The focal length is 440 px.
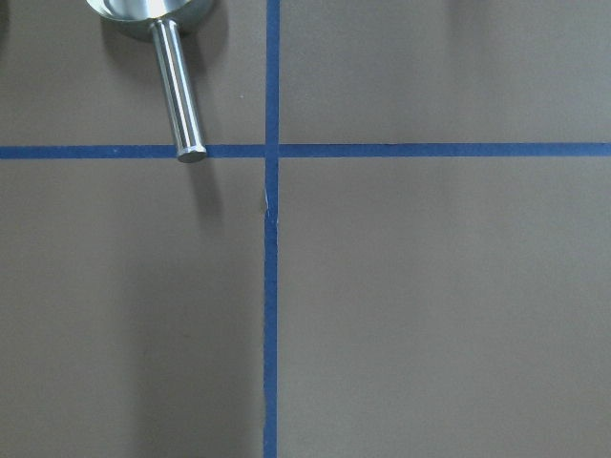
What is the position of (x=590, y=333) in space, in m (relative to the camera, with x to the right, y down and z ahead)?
(0.204, 0.076, 0.316)

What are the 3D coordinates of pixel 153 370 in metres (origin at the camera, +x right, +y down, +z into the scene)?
(-0.112, 0.105, 0.323)

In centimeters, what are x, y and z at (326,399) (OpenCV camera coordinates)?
(1.4, 12.4, 31.9)

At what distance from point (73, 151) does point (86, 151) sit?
1.0 cm

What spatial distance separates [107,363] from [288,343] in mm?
134

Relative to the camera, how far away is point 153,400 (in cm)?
32.2

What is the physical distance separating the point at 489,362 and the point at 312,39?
0.884 feet

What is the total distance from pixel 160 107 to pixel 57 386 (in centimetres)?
22.0

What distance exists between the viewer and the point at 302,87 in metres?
0.329

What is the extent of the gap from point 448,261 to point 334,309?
0.294ft

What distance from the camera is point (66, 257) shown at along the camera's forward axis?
328 millimetres

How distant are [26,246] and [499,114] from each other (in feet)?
1.197

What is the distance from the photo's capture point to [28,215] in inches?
12.99

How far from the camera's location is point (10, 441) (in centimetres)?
32.3

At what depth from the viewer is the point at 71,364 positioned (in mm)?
324

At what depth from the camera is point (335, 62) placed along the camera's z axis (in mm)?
329

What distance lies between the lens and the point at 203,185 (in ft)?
1.075

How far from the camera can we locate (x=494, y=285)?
32.0 cm
